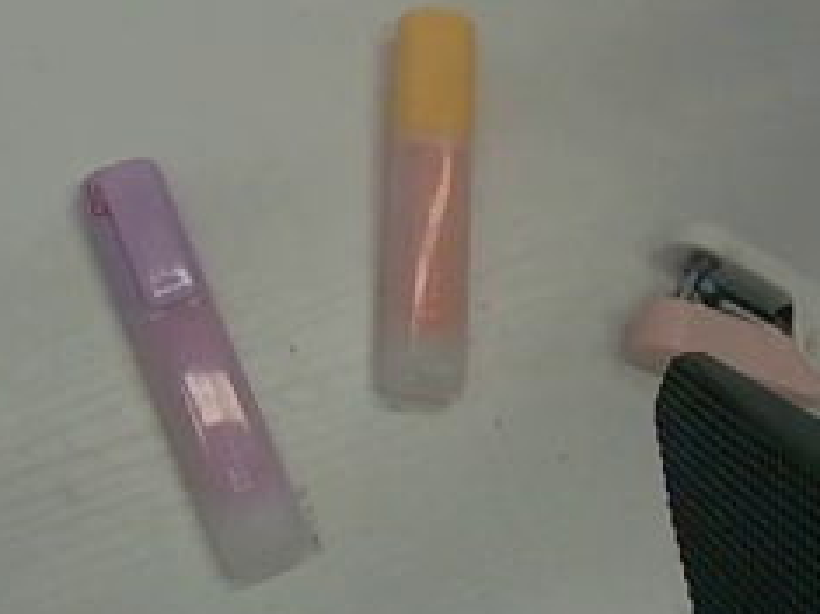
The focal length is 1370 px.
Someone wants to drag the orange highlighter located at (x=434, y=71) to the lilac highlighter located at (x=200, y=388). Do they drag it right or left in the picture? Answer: left
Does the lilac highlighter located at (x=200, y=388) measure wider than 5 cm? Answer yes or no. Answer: no
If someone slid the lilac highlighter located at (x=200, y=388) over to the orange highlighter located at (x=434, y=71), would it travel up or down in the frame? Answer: up
